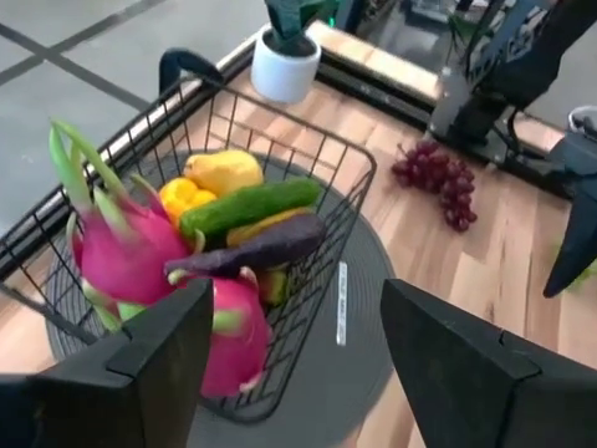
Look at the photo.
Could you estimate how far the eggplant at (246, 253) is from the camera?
approximately 33.7 cm
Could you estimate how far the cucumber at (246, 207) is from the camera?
approximately 37.3 cm
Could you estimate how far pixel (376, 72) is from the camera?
approximately 69.9 cm
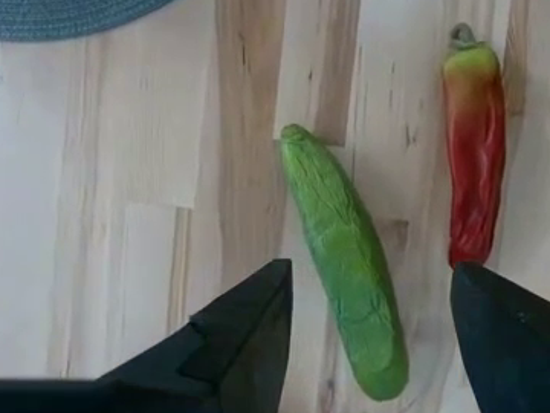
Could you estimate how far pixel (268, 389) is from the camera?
approximately 8.5 cm
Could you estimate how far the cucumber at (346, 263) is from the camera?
approximately 26.8 cm
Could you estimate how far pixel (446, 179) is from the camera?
approximately 28.6 cm
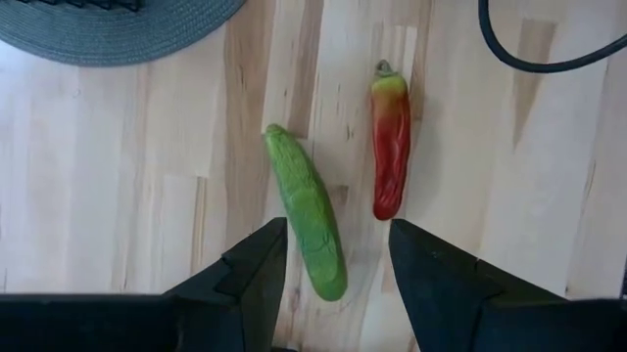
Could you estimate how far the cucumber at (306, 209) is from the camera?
approximately 26.9 cm
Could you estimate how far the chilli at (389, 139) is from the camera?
approximately 26.5 cm
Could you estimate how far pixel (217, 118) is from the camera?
approximately 29.7 cm
